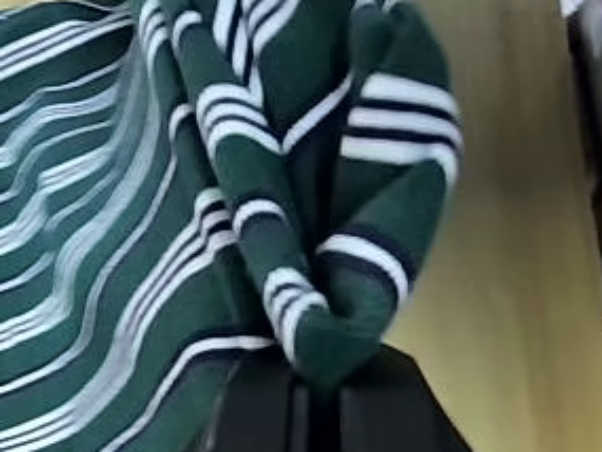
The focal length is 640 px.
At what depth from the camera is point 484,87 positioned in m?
0.24

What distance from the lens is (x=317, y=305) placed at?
0.247 ft

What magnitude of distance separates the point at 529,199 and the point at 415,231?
144mm

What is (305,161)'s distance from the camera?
3.87 inches

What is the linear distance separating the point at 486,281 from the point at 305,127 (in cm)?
12.3

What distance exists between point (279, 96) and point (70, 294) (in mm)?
111

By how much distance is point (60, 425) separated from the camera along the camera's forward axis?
0.17m

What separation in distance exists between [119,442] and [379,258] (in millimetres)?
109

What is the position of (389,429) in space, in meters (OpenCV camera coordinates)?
(0.010, 0.022, 0.067)

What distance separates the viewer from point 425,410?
69 mm

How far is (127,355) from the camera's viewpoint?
0.16 metres

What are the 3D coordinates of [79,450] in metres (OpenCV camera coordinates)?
(-0.059, 0.060, 0.165)

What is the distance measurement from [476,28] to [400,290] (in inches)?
7.77

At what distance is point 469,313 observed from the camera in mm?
199

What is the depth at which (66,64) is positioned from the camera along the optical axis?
0.23m

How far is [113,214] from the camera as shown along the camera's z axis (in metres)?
0.19

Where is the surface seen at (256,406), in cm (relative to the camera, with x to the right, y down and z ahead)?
(-0.5, 2.1, 7.1)
